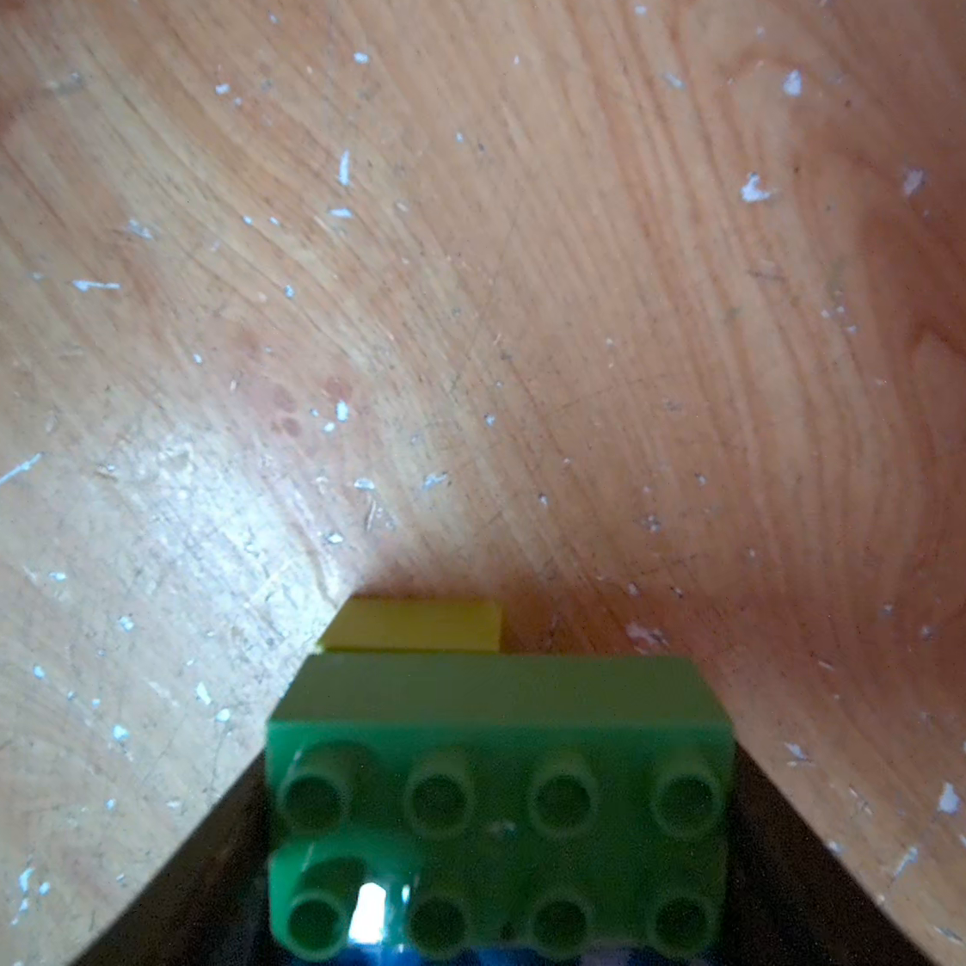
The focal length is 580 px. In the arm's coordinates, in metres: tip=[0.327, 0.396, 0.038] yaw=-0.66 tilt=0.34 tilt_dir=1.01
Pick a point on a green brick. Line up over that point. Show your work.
Green brick: pixel (497, 790)
Spot straight below the gripper: (507, 770)
Offset right in the picture ≈ -0.001 m
Offset up in the picture ≈ 0.012 m (measured in the arm's xy plane; from this camera angle, the point appears below the landing spot)
Picture right, in the arm's axes = (cos(yaw), sin(yaw)) = (cos(-0.66), sin(-0.66)) = (0.790, -0.613)
Picture up, in the arm's axes = (-sin(yaw), cos(yaw)) = (0.613, 0.790)
Move = offset right · picture right + offset up · picture up = -0.001 · (0.790, -0.613) + 0.012 · (0.613, 0.790) = (0.007, 0.010) m
Target = tip + move = (0.327, 0.396) + (0.007, 0.010) = (0.334, 0.406) m
Distance to move = √(0.007² + 0.010²) = 0.012 m
Lined up to begin with (within 0.02 m)? 0.012 < 0.02, so yes
